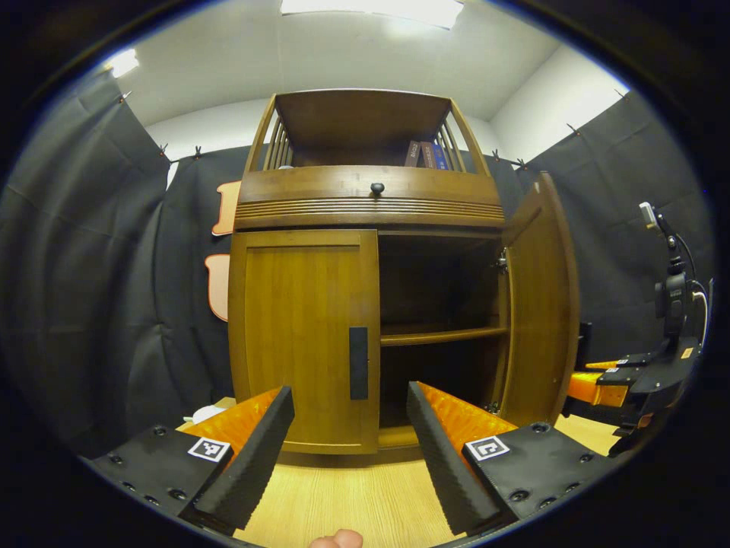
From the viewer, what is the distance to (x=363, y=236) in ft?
1.392

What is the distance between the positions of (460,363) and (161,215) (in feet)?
4.591

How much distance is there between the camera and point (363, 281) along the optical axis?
1.359 ft

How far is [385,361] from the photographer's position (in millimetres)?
750

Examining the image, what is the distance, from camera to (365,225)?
435 millimetres

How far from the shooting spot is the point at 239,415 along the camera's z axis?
0.092 metres

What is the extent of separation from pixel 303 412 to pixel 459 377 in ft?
1.604

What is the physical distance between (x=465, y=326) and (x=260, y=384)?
549 mm

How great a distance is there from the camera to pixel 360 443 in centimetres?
37.6

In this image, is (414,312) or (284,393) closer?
(284,393)

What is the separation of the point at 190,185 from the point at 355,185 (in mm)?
1024

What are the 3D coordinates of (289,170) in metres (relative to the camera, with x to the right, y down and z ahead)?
(-0.157, -0.249, 0.455)

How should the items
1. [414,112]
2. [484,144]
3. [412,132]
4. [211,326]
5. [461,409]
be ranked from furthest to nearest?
1. [484,144]
2. [211,326]
3. [412,132]
4. [414,112]
5. [461,409]

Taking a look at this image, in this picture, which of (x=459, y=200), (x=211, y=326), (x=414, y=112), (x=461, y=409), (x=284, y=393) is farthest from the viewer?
(x=211, y=326)

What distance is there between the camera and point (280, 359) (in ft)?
1.261

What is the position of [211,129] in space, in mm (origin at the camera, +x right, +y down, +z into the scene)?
(-1142, -1276, 1264)

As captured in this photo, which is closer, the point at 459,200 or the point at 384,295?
the point at 459,200

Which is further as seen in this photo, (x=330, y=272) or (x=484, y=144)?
(x=484, y=144)

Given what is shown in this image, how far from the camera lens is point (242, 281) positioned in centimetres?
39.2

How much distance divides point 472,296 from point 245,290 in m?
0.543

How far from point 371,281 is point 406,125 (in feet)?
2.323

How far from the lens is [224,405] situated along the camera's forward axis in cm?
66.1

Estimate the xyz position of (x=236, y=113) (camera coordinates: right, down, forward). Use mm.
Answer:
(-974, -1452, 1309)
